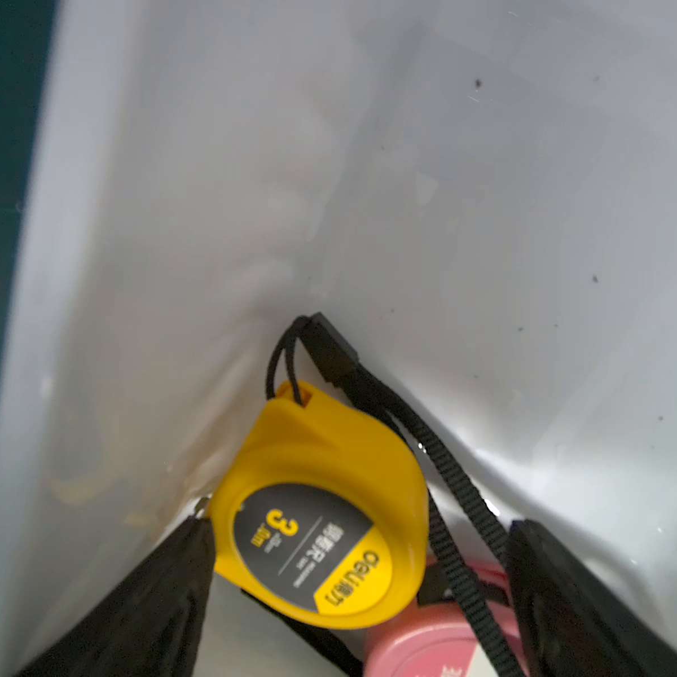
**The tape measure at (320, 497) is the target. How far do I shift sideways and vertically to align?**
left by 9 millimeters, up by 20 millimeters

